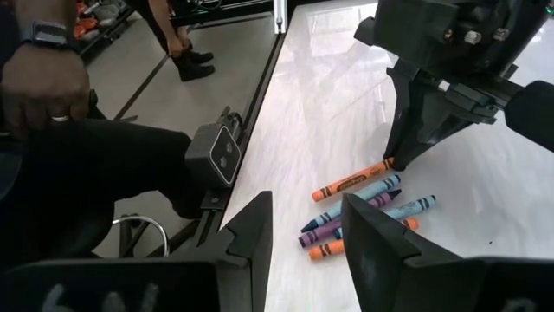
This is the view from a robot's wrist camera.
If I draw an arrow from the gripper to the blue crayon at (385, 185), does it point left or right?
Right

Is the gripper's left side, from the camera's view, the side facing the orange crayon at (370, 172)?
No

